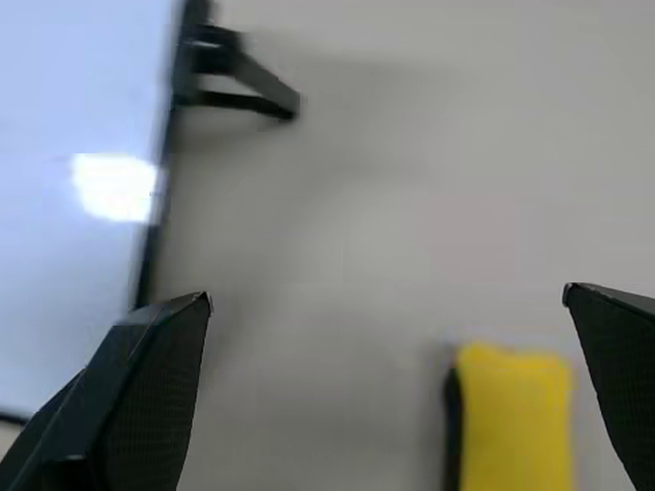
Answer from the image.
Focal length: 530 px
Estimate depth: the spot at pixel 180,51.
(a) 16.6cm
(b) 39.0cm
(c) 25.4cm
a
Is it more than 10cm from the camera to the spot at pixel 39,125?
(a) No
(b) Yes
b
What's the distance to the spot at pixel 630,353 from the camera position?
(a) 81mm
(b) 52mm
a
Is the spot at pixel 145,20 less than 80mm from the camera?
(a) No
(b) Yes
a
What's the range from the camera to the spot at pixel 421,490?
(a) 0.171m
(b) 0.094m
a
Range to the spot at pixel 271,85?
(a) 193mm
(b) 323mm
a
